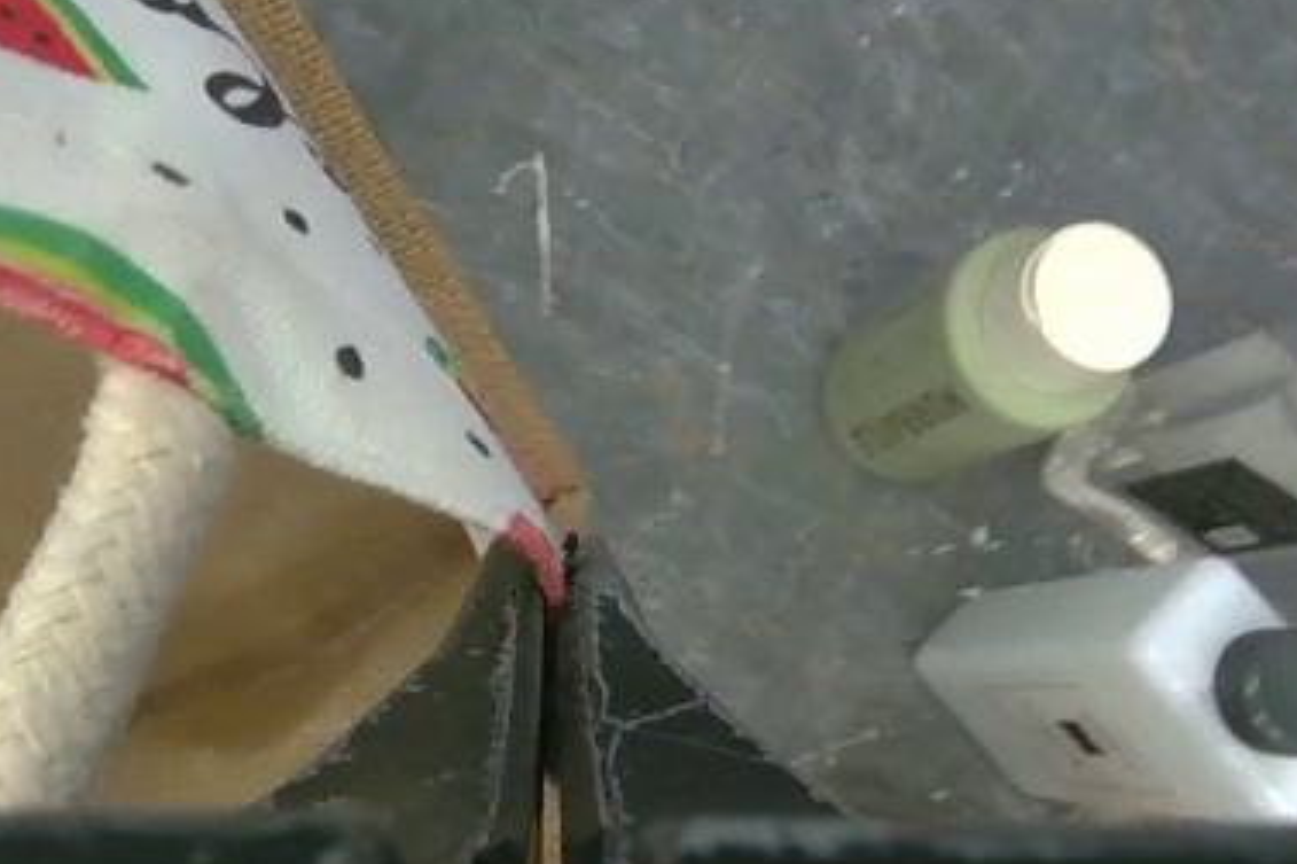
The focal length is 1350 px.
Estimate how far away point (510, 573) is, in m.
0.127
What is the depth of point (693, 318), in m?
0.553
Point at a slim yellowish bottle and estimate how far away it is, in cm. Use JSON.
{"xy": [1020, 345], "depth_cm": 41.8}
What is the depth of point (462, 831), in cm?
7.2
